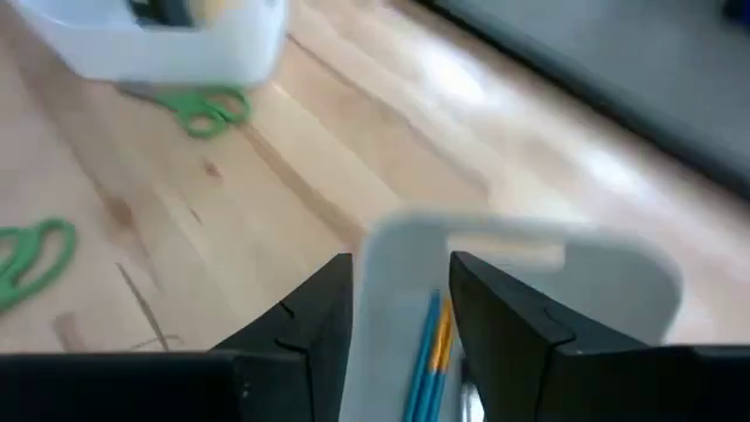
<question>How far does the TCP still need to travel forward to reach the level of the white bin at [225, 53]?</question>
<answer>~23.0 centimeters</answer>
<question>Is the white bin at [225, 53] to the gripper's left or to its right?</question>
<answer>Left</answer>
